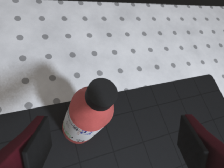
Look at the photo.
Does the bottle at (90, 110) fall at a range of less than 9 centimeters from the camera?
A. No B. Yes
A
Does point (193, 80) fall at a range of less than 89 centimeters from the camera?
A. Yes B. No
A
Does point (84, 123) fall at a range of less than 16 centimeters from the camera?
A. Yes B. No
B
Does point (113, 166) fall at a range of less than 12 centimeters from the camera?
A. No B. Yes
A
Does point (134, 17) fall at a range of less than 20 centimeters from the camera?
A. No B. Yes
A
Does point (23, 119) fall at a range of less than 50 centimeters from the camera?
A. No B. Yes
B
